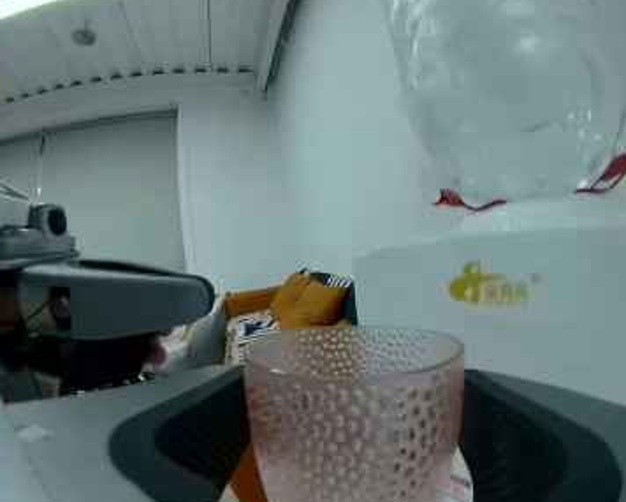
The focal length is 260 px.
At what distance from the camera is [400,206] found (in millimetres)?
874

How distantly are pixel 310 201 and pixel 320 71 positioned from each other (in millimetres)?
863

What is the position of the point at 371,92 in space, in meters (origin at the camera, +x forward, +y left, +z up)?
(0.944, -0.220, 0.635)

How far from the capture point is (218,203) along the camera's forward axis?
2.709 metres

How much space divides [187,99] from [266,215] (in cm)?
161.9

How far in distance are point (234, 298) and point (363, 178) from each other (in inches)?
59.57

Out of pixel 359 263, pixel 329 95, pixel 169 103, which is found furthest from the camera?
pixel 169 103

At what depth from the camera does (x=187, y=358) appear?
5.958ft

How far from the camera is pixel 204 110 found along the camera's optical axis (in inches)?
106.61

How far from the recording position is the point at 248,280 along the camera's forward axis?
2723 mm

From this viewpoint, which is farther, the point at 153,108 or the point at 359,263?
the point at 153,108

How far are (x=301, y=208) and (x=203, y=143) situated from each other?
1.474 meters

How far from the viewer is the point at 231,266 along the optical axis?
106.29 inches

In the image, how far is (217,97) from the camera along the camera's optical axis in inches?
107.83

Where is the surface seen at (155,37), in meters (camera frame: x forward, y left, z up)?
(1.946, 1.552, 1.932)

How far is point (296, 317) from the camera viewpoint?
1360 millimetres

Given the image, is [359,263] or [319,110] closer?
[359,263]

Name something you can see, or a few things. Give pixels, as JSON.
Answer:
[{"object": "dispenser", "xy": [565, 295]}, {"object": "cup", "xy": [354, 455]}]
